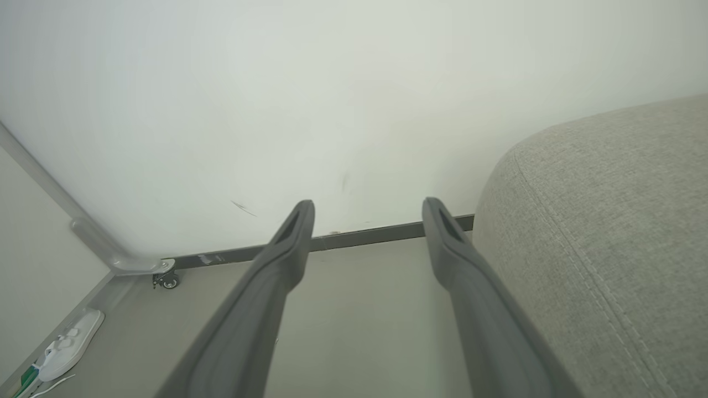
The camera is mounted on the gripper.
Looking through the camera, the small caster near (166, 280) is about 74.0 cm away.
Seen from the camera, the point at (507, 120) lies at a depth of 47.5 cm.
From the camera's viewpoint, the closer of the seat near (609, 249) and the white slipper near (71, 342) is the seat.
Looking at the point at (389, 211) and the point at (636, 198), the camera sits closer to the point at (636, 198).
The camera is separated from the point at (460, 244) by 8.6 cm.
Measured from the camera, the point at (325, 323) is 54.7 cm away.
